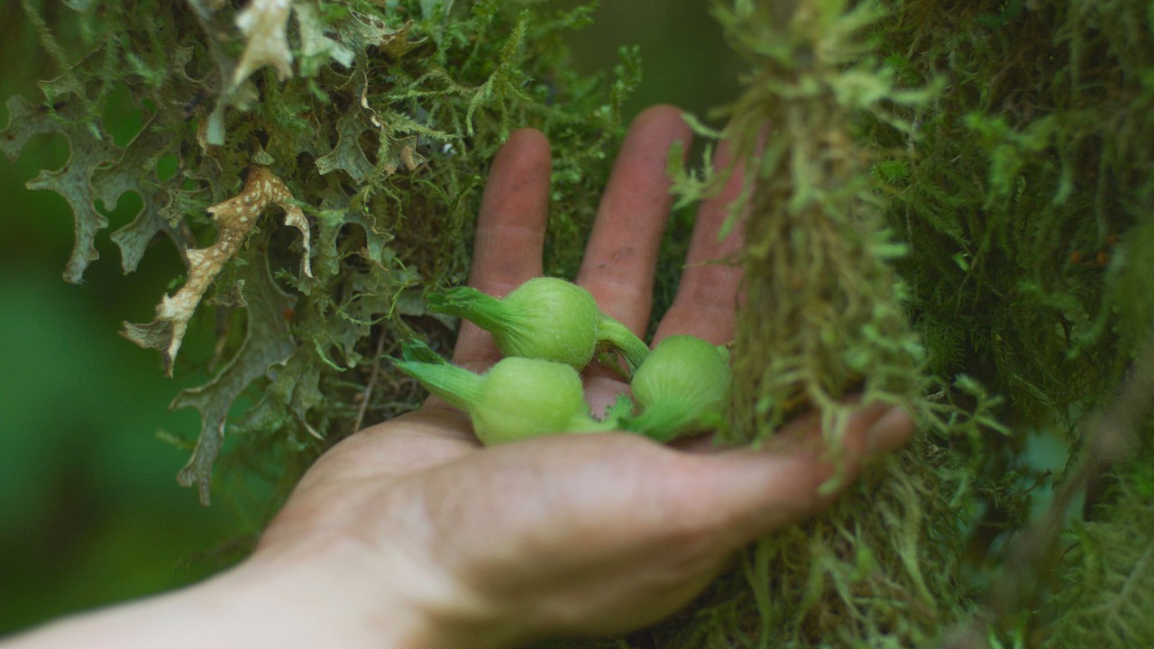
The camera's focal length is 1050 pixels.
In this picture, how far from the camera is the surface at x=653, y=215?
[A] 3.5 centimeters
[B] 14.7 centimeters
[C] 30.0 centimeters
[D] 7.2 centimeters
C
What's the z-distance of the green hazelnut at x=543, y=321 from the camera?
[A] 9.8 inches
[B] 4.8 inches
A
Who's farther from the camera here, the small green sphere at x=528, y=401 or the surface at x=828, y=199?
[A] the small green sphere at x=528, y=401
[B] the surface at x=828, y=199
A
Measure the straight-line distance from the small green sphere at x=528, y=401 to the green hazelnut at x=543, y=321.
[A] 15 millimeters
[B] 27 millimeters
B
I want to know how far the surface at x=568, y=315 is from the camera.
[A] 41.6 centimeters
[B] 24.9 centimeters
B
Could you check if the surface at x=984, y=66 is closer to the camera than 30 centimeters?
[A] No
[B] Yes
B
